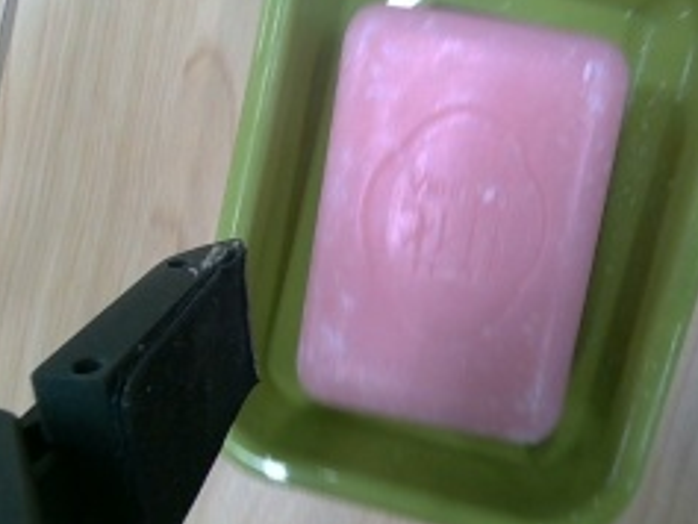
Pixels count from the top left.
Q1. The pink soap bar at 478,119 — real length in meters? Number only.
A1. 0.072

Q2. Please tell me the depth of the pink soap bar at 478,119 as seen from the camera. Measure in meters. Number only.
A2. 0.109

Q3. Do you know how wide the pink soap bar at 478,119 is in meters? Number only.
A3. 0.050

